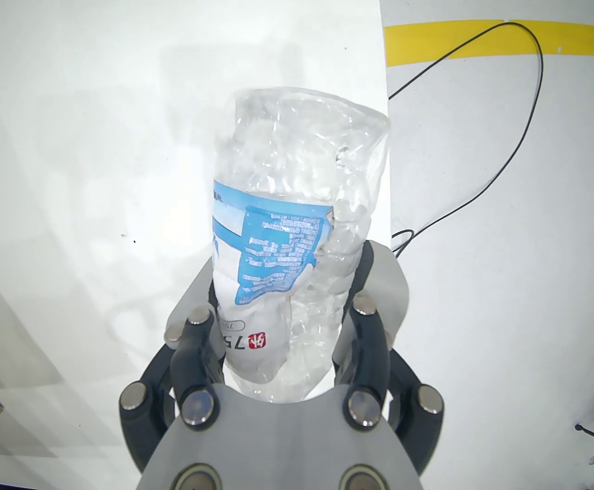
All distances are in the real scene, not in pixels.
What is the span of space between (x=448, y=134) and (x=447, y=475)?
1.87 metres

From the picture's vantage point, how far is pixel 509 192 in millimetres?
714

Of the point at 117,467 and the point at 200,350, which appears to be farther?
the point at 117,467

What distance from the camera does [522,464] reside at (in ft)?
4.29

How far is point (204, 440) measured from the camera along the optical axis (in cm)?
5.7

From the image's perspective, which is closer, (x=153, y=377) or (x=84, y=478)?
(x=153, y=377)

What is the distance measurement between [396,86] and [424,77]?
8.5 cm

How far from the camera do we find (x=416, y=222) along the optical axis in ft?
2.41

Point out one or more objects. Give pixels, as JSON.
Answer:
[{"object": "black cable", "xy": [513, 156]}, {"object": "crumpled clear plastic bottle", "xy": [298, 194]}]

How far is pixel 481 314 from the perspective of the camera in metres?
0.90

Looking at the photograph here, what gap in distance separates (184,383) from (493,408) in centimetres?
172.4

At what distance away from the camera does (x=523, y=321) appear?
91.9 cm

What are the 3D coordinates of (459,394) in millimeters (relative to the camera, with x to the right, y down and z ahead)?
(831, 697, 1066)

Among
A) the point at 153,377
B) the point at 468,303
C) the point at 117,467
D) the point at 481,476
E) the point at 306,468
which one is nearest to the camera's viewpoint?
the point at 306,468

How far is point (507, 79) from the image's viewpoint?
0.58 m

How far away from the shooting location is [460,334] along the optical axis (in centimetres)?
92.9

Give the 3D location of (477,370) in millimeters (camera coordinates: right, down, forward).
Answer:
(874, 549, 1009)

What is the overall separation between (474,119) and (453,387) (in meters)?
1.14
